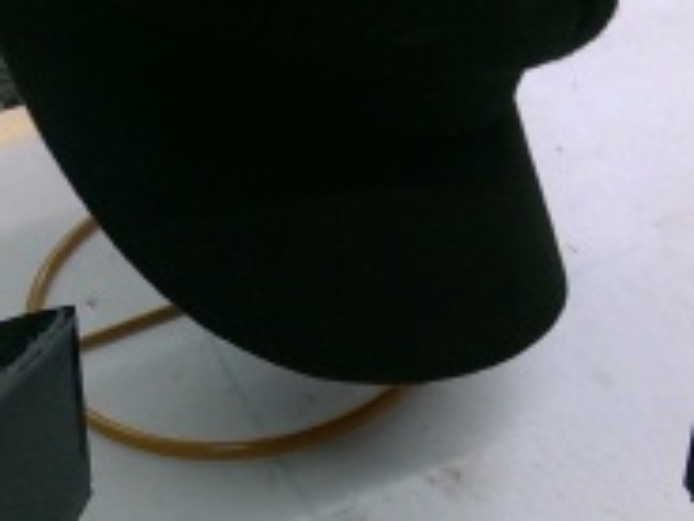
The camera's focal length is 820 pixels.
Q: Does the spot at 167,402 fall at a range of less than 100 mm from the camera?
A: no
Q: Please tell me the depth of the spot at 643,303 as seen from the camera.
A: 303 mm
Q: Quick one: depth of the spot at 167,477?
A: 249 mm
